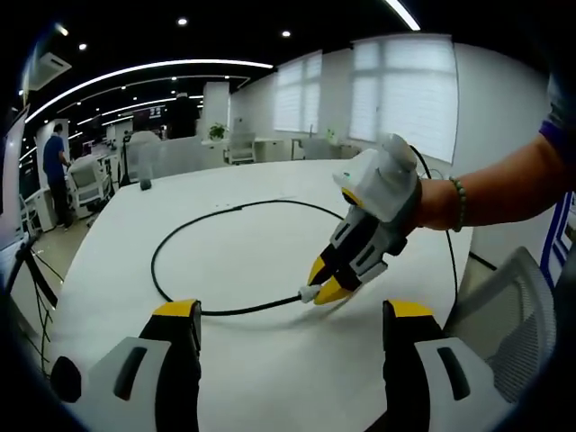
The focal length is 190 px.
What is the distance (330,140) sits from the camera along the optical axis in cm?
313.7

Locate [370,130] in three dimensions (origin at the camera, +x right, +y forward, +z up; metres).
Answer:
(1.195, 2.476, 1.309)

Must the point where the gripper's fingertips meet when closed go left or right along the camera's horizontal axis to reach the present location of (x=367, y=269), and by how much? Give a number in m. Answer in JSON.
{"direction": "right", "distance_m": 0.078}

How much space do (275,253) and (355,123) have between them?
9.775 ft

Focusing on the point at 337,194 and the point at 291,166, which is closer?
the point at 337,194

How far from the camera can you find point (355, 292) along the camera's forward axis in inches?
11.08

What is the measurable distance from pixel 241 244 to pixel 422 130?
2.557 m

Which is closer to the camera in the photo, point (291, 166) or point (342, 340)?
point (342, 340)

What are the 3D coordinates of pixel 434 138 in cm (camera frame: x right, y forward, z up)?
(176.5, 169.9, 98.3)

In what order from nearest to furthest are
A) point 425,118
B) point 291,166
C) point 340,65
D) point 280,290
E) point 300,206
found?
point 280,290
point 300,206
point 291,166
point 425,118
point 340,65

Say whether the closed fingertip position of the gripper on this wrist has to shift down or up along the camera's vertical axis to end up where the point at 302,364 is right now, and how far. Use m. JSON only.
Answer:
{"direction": "down", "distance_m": 0.111}

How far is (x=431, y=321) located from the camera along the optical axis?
6.6 cm

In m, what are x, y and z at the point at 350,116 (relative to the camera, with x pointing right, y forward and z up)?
(0.975, 2.694, 1.659)

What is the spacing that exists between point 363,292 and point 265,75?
245.39 inches

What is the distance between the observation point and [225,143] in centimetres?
304.7

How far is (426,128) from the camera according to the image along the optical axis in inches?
68.90

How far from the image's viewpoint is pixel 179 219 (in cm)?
46.8

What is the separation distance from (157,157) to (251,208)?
90.6 cm

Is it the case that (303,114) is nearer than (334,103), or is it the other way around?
(334,103)

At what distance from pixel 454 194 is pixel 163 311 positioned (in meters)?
0.275

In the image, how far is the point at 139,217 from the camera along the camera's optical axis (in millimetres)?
461

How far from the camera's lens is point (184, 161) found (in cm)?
105.0

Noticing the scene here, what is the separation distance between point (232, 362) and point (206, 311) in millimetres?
83

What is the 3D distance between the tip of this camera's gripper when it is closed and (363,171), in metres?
0.122

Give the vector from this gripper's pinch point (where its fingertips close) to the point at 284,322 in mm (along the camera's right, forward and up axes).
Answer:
(-12, 113, -82)

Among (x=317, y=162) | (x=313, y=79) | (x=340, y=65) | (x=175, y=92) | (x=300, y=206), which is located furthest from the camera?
(x=175, y=92)

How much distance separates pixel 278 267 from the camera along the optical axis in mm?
332
